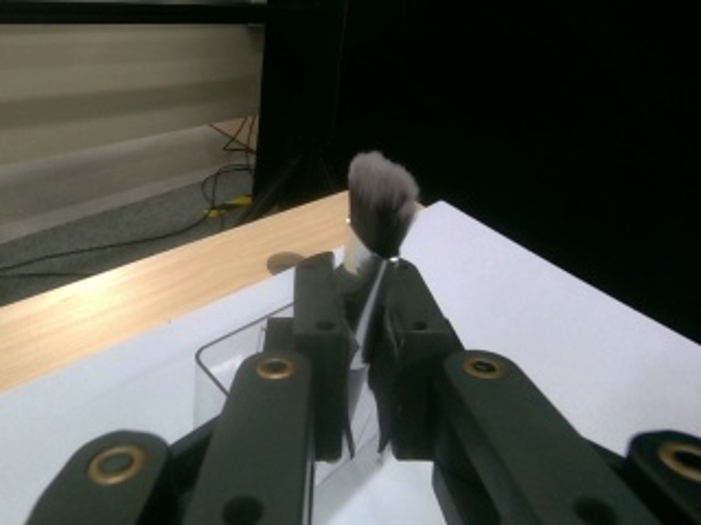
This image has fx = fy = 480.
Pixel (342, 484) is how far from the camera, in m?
0.292 m
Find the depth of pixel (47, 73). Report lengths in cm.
114.3 cm
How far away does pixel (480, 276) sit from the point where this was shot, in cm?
51.0 cm
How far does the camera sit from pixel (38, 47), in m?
1.098 m
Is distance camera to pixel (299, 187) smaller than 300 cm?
yes
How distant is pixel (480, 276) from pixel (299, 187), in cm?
115.2 cm
